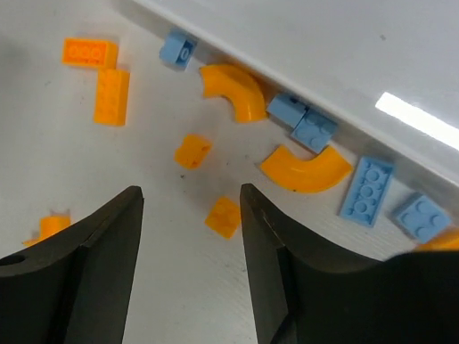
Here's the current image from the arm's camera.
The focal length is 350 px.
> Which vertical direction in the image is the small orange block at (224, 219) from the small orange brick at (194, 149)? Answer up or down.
Down
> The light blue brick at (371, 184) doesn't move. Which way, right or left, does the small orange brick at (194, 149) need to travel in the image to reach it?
Right
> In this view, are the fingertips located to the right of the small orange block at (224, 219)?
No
